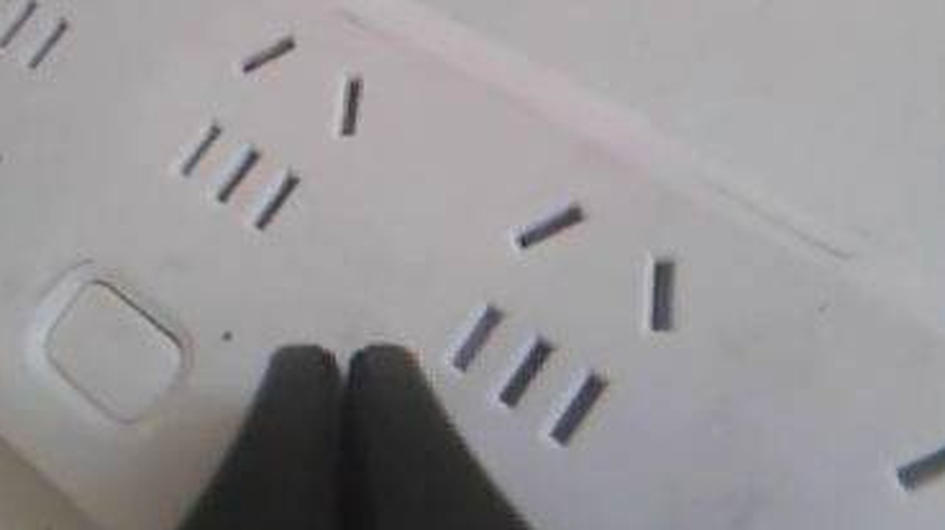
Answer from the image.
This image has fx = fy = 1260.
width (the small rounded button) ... 1.0 cm
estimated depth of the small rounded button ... 13.0 cm
